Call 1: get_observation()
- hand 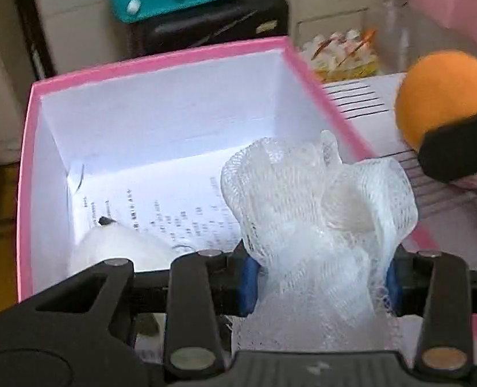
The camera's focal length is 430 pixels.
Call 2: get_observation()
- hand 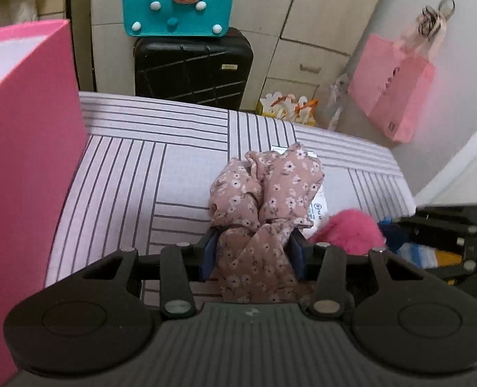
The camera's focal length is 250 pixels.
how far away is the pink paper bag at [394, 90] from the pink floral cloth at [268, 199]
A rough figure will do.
71 centimetres
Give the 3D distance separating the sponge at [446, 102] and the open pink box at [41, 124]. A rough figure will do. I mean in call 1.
28 centimetres
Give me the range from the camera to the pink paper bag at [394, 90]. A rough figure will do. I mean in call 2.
61 centimetres
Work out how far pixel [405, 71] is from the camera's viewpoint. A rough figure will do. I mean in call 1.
126 centimetres
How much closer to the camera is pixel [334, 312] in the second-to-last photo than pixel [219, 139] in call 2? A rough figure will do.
12 centimetres
